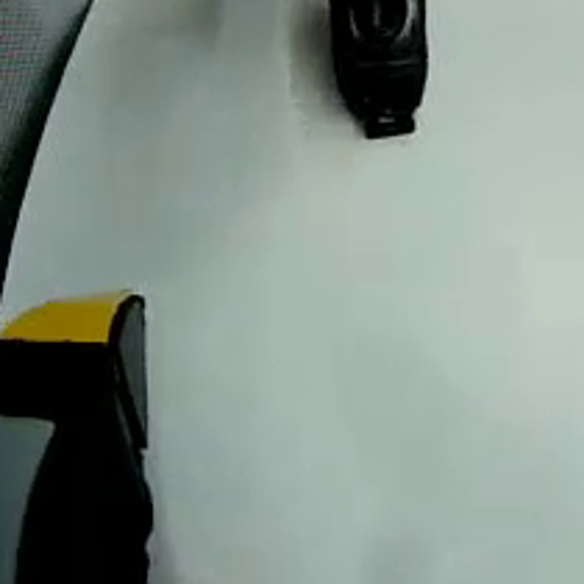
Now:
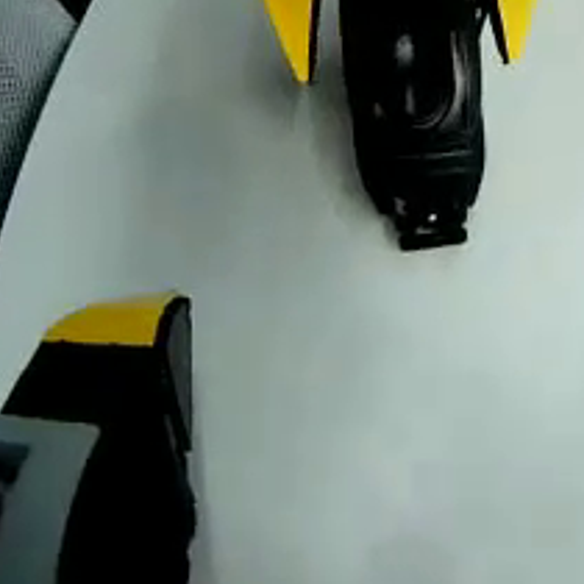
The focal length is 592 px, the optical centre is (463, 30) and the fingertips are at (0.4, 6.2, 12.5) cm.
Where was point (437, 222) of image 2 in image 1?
[393, 115]
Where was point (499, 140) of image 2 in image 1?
[439, 68]
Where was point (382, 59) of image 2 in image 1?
out of view
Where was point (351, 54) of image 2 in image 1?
out of view
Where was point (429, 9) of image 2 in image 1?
out of view
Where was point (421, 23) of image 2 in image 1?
out of view
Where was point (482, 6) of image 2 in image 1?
out of view
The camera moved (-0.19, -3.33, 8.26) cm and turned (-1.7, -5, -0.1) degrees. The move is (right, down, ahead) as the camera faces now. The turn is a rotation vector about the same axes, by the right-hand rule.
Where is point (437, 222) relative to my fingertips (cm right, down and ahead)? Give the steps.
Same point in image 1: (393, 115)
Lens distortion: small
Without the rotation = (393, 115) rotated by (1.7, 5, 0.1) degrees = (445, 97)
Disparity in y = 97 - 222 = -125 px
Pixels from centre = 97 - 30 = 67 px
Depth = (focal length · move down - pixels from centre · move ahead) / disparity = (592 · (-3.33) - 67 · 8.26) / (-125) = (-1971.36 - 553.42) / (-125) = -2524.78 / (-125) = 20.2 cm
Right of the camera ≈ -0.9 cm
Down from the camera ≈ 6.8 cm
Offset = (right, down, depth) - fingertips = (-0.9, 6.8, 20.2) - (0.4, 6.2, 12.5) = (-1.3, 0.6, 7.7) cm
If I closed now, would that point be between the fingertips? no
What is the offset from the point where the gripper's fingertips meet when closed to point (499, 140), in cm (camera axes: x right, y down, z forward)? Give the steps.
Same point in image 1: (439, 68)
Lens distortion: small
Without the rotation = (439, 68) rotated by (1.7, 5, 0.1) degrees = (491, 50)
Disparity in y = 50 - 140 = -90 px
Pixels from centre = 50 - 30 = 20 px
Depth = (focal length · move down - pixels from centre · move ahead) / disparity = (592 · (-3.33) - 20 · 8.26) / (-90) = (-1971.36 - 165.2) / (-90) = -2136.56 / (-90) = 23.7 cm
Right of the camera = (x - centre x) · depth / focal length = (499 - 463) · 23.7 / 592 = 1.4 cm
Down from the camera = (y - centre y) · depth / focal length = (140 - 30) · 23.7 / 592 = 4.4 cm
Offset = (right, down, depth) - fingertips = (1.4, 4.4, 23.7) - (0.4, 6.2, 12.5) = (1.0, -1.8, 11.2) cm
If I closed now, would that point be between the fingertips? no
